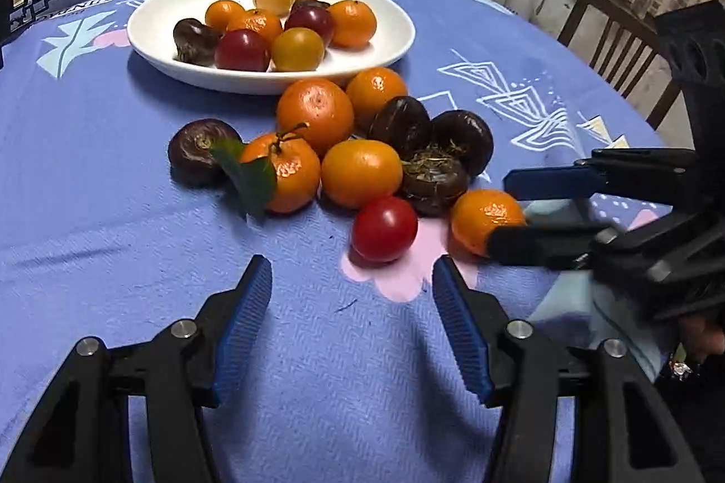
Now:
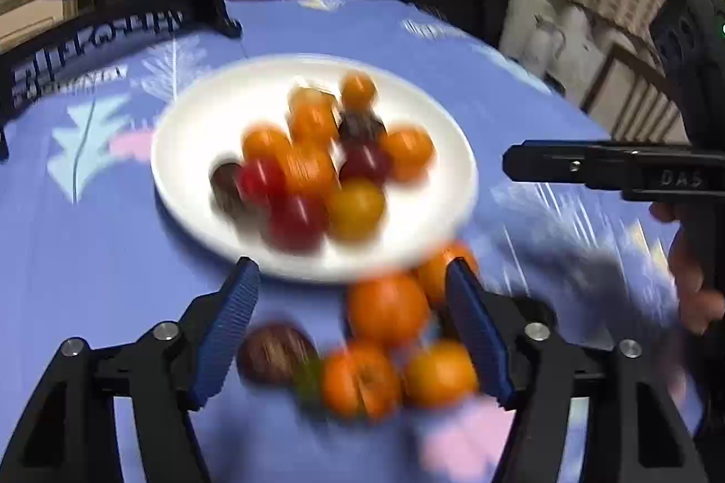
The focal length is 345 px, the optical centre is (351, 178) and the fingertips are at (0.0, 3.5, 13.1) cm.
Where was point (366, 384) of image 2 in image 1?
[279, 153]
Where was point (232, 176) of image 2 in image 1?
[193, 24]
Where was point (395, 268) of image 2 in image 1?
[324, 78]
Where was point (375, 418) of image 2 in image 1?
[289, 193]
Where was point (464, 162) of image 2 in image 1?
[405, 31]
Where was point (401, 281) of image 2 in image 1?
[326, 82]
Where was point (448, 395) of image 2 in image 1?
[369, 181]
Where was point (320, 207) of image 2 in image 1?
[266, 46]
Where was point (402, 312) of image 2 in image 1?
[326, 105]
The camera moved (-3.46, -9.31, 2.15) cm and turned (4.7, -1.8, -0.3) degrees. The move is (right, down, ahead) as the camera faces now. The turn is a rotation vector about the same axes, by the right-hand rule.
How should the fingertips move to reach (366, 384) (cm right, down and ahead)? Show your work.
Same point in image 1: (279, 153)
Lens distortion: too large to triangulate
Estimated depth ≈ 13.7 cm
Right of the camera ≈ 0.7 cm
Down from the camera ≈ 9.4 cm
Offset = (right, down, depth) - fingertips = (0.7, 9.4, 13.7) - (0.0, 3.5, 13.1) = (0.7, 5.9, 0.6) cm
Between the fingers? no
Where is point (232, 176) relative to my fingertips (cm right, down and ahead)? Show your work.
Same point in image 1: (193, 24)
Lens distortion: too large to triangulate
Estimated depth ≈ 20.6 cm
Right of the camera ≈ -7.4 cm
Down from the camera ≈ -0.1 cm
Offset = (right, down, depth) - fingertips = (-7.4, -0.1, 20.6) - (0.0, 3.5, 13.1) = (-7.4, -3.6, 7.5) cm
Between the fingers? no
